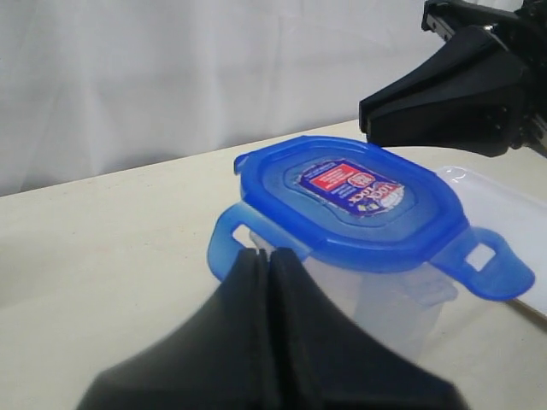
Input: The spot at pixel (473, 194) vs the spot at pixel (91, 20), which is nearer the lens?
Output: The spot at pixel (91, 20)
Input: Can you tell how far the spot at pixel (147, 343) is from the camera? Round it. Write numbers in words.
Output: Thirty-one centimetres
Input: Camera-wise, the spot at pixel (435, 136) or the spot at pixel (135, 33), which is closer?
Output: The spot at pixel (435, 136)
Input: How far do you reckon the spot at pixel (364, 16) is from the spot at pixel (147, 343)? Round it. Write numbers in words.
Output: Fifty-seven centimetres
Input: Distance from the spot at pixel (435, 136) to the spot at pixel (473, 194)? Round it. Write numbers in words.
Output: Thirty-six centimetres
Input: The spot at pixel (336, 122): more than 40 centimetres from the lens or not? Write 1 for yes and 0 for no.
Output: 1
